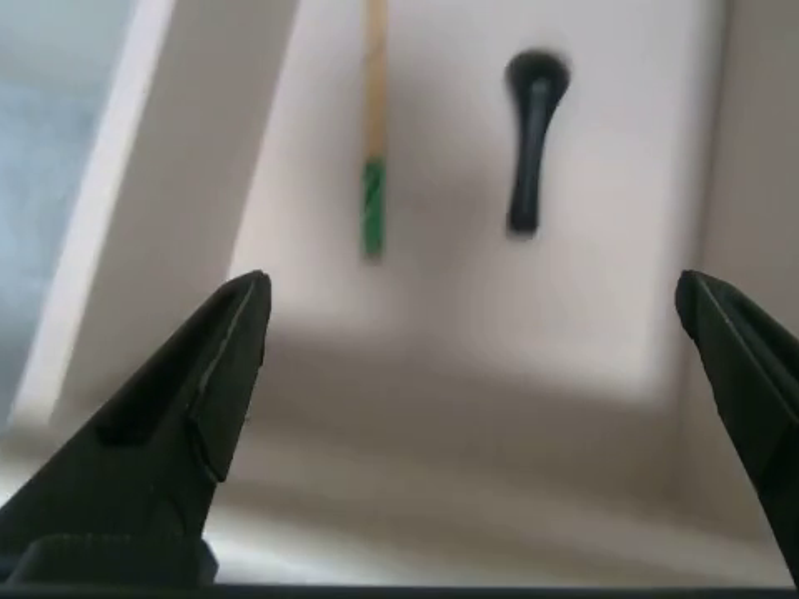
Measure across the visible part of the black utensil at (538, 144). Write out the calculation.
Physical size ≈ 12.9 cm
Opposite edges: (538, 50), (538, 225)
Apparent size = 225 - 50 = 175 px
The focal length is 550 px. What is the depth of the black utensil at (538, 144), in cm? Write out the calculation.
Distance = focal length * physical size / apparent size = 550 * 12.9 / 175 = 40.5 cm
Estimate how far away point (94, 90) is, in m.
0.641
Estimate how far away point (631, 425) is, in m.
0.371
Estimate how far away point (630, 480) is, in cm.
36.4
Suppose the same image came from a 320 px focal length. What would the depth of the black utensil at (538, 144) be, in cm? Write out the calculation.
Distance = focal length * physical size / apparent size = 320 * 12.9 / 175 = 23.6 cm
